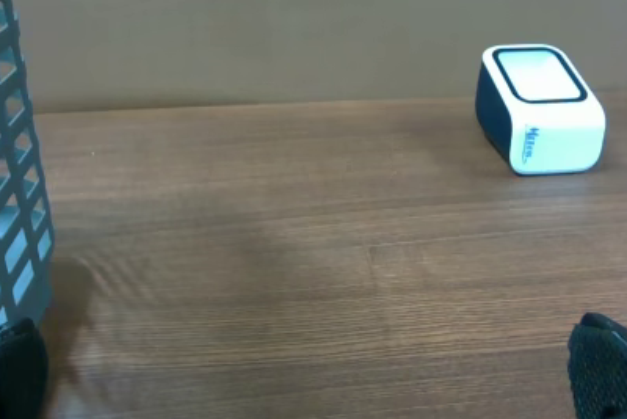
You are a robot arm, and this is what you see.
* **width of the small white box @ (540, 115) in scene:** 0.12 metres
